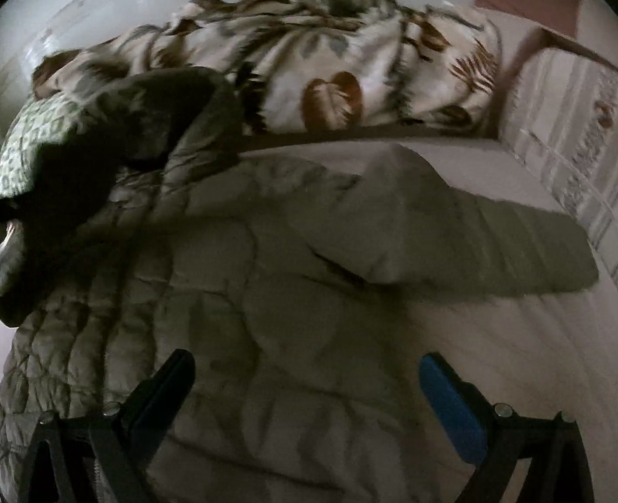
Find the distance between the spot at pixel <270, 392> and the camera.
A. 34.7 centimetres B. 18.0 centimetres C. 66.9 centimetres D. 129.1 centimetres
B. 18.0 centimetres

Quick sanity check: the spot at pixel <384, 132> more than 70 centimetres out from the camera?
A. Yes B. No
B. No

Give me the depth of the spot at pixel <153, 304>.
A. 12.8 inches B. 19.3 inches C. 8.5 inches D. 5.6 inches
C. 8.5 inches

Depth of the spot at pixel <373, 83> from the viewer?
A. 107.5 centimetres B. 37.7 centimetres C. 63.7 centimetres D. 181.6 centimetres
B. 37.7 centimetres

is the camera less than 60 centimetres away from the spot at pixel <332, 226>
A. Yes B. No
A. Yes

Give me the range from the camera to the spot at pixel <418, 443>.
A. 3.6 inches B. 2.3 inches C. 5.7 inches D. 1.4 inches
C. 5.7 inches

